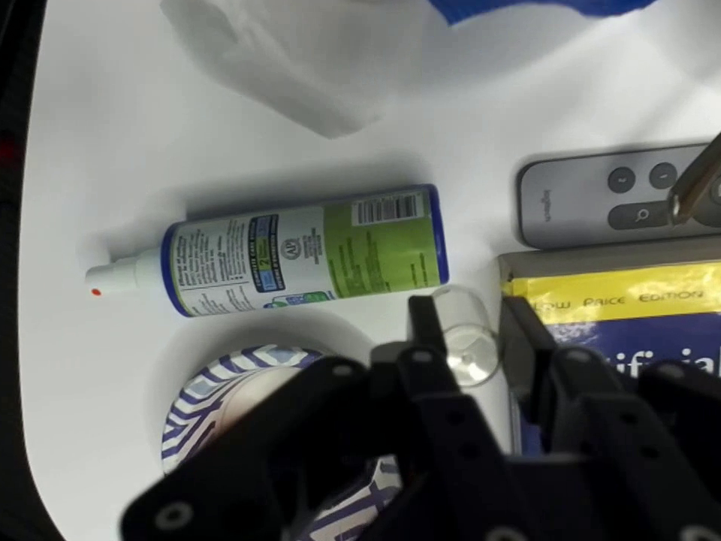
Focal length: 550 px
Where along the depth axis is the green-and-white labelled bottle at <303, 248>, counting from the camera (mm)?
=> 256 millimeters
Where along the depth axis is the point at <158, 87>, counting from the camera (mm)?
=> 292 millimeters
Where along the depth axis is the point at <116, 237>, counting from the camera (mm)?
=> 320 millimeters
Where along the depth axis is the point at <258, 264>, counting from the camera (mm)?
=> 259 millimeters
